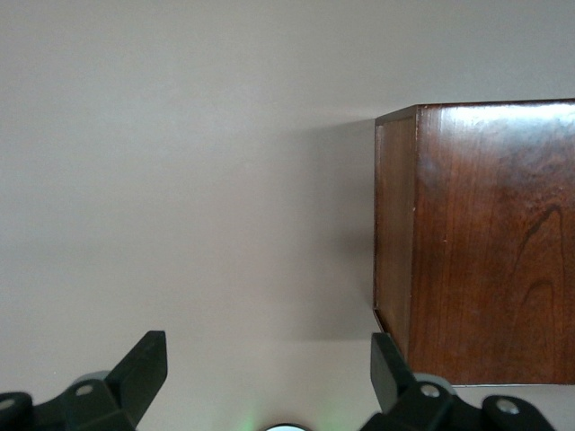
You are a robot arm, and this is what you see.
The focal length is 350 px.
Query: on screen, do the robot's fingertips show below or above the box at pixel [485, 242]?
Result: The robot's fingertips appear below the box at pixel [485, 242] in the picture.
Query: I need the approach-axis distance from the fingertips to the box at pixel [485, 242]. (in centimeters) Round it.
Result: The box at pixel [485, 242]: 24 centimeters.
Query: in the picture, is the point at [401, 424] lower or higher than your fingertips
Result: In the picture, the point at [401, 424] appears lower than the fingertips.
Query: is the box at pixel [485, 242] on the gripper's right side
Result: yes
